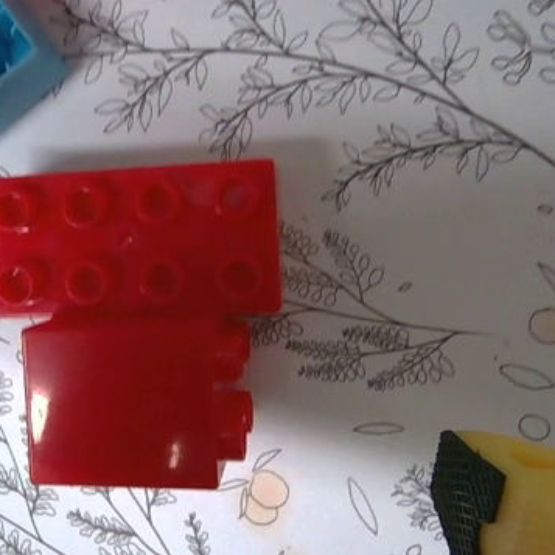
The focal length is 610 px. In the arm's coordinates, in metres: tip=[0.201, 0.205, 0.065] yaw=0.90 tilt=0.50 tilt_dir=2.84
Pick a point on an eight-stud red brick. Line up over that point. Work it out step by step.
Eight-stud red brick: at (136, 238)
Spot straight below the gripper: (225, 418)
Gap right in the picture ~ -0.019 m
Gap up in the picture ~ 0.036 m
Picture right, in the arm's axes = (cos(yaw), sin(yaw)) = (cos(0.90), sin(0.90)) = (0.622, 0.783)
Picture up, in the arm's axes = (-sin(yaw), cos(yaw)) = (-0.783, 0.622)
Move = gap right * picture right + gap up * picture up = -0.019 * (0.622, 0.783) + 0.036 * (-0.783, 0.622) = (-0.040, 0.008) m
Goal = tip + move = (0.201, 0.205) + (-0.040, 0.008) = (0.161, 0.213) m
Distance to move = sqrt((-0.040)**2 + 0.008**2) = 0.041 m
Already lined up (within 0.02 m)? 0.041 >= 0.02, so no
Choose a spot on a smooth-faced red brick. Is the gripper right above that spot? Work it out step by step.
Smooth-faced red brick: at (136, 404)
Spot straight below the gripper: (225, 418)
Gap right in the picture ~ -0.017 m
Gap up in the picture ~ 0.003 m
Picture right, in the arm's axes = (cos(yaw), sin(yaw)) = (cos(0.90), sin(0.90)) = (0.622, 0.783)
Picture up, in the arm's axes = (-sin(yaw), cos(yaw)) = (-0.783, 0.622)
Move = gap right * picture right + gap up * picture up = -0.017 * (0.622, 0.783) + 0.003 * (-0.783, 0.622) = (-0.013, -0.011) m
Goal = tip + move = (0.201, 0.205) + (-0.013, -0.011) = (0.188, 0.194) m
Distance to move = sqrt((-0.013)**2 + (-0.011)**2) = 0.017 m
Lined up (within 0.02 m)? 0.017 < 0.02, so yes
